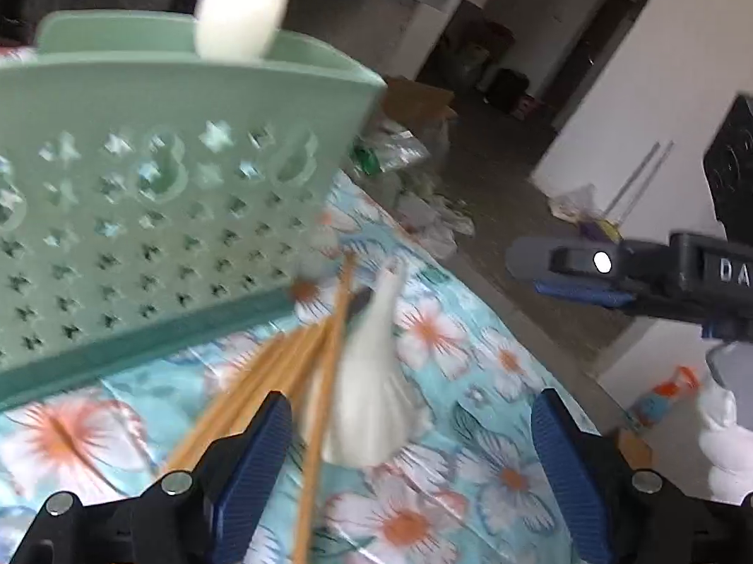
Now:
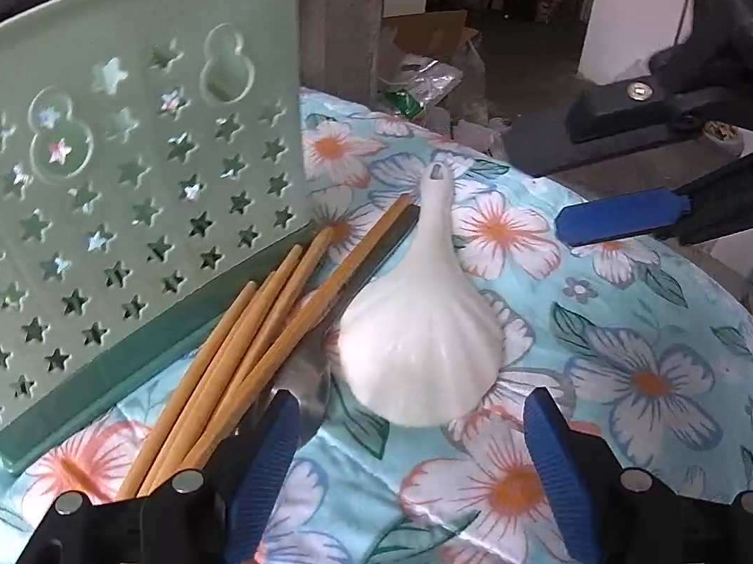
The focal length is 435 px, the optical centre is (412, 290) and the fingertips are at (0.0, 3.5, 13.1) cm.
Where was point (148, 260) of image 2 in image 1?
[173, 277]
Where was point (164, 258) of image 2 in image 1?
[185, 279]
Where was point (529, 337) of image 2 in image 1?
[432, 422]
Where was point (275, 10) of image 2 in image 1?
[346, 127]
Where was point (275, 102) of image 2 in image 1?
[312, 189]
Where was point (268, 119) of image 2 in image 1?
[301, 200]
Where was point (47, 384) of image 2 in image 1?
[53, 347]
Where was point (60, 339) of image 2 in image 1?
[81, 316]
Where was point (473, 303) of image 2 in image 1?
[399, 384]
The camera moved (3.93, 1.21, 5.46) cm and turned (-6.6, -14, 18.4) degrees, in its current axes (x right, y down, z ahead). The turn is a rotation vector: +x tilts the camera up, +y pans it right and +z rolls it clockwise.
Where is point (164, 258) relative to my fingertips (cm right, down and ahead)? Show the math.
In image 1: (185, 279)
Lens distortion: noticeable, but triangulation still works here
Without the rotation = (185, 279) rotated by (6.6, 14, -18.4) degrees = (305, 283)
Shift in x = 305 - 164 = 141 px
Pixels from centre = 305 - 412 = -107 px
Depth = (focal length · move right - pixels from centre · move ahead) / shift = (435 · 3.93 - (-107) · 5.46) / 141 = (1709.55 - (-584.22)) / 141 = 2293.77 / 141 = 16.3 cm
Right of the camera ≈ -10.6 cm
Down from the camera ≈ -1.3 cm
From the fingertips = (right, down, depth) - fingertips = (-10.6, -1.3, 16.3) - (0.0, 3.5, 13.1) = (-10.6, -4.8, 3.2) cm
Between the fingers? no
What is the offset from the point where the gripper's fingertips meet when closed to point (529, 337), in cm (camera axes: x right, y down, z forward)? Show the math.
In image 1: (432, 422)
Lens distortion: small
Without the rotation = (432, 422) rotated by (6.6, 14, -18.4) degrees = (573, 344)
Shift in x = 573 - 529 = 44 px
Pixels from centre = 573 - 412 = 161 px
Depth = (focal length · move right - pixels from centre · move ahead) / shift = (435 · 3.93 - 161 · 5.46) / 44 = (1709.55 - 879.06) / 44 = 830.49 / 44 = 18.9 cm
Right of the camera = (x - centre x) · depth / focal length = (529 - 412) · 18.9 / 435 = 5.1 cm
Down from the camera = (y - centre y) · depth / focal length = (337 - 290) · 18.9 / 435 = 2.0 cm
From the fingertips = (right, down, depth) - fingertips = (5.1, 2.0, 18.9) - (0.0, 3.5, 13.1) = (5.1, -1.5, 5.8) cm
Between the fingers? no
